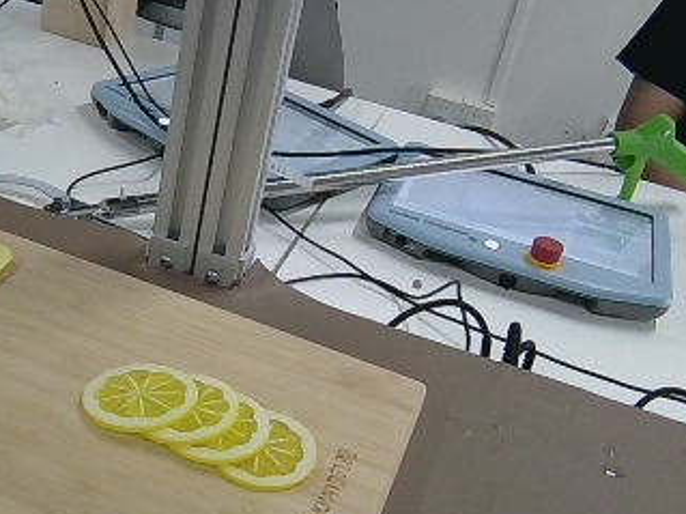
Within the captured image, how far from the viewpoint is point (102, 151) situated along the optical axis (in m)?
1.03

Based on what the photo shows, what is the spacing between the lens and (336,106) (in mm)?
1276

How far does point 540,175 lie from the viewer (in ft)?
3.88

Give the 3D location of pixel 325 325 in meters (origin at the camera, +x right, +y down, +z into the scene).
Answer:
(-0.011, 0.044, 0.639)

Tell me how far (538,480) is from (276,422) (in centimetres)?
15.5

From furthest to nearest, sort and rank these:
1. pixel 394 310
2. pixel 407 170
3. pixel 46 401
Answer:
pixel 407 170 > pixel 394 310 > pixel 46 401

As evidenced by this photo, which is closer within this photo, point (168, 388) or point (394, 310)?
point (168, 388)

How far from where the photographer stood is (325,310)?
65.6 centimetres

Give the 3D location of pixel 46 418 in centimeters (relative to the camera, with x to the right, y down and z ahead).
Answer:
(-14.9, 8.1, 48.6)

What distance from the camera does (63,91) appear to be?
1.15m

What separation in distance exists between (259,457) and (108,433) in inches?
3.01

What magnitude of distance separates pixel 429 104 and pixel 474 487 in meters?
2.15

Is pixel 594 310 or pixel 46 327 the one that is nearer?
pixel 46 327

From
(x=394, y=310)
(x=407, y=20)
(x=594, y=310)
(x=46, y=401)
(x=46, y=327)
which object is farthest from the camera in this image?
(x=407, y=20)

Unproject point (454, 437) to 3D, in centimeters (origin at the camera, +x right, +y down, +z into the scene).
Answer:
(6.5, 10.5, 57.9)

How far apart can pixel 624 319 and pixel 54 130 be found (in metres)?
0.61

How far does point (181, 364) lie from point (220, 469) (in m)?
0.09

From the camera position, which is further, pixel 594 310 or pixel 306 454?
pixel 594 310

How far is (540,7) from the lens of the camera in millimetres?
2452

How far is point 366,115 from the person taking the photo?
1.29 metres

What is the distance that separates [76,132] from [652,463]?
70.7 centimetres

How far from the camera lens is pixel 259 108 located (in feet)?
1.94

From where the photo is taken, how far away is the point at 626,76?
247.6cm
